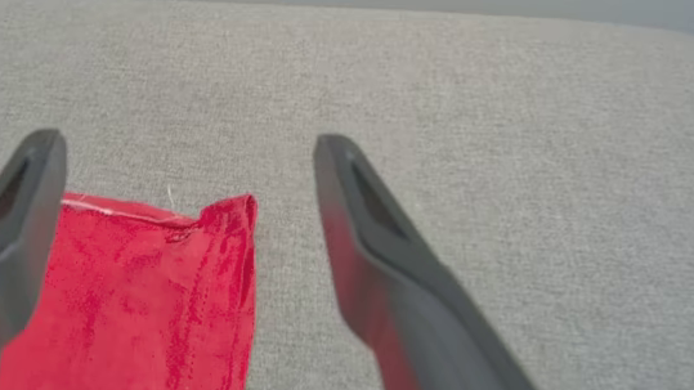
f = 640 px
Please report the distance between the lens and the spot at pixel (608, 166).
0.33 m.
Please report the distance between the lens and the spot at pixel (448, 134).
0.33 m.
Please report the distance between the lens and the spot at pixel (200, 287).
0.24 m.
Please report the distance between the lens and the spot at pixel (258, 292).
0.25 m.
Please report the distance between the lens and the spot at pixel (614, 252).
0.30 m.
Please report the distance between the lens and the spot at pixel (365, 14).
0.42 m.
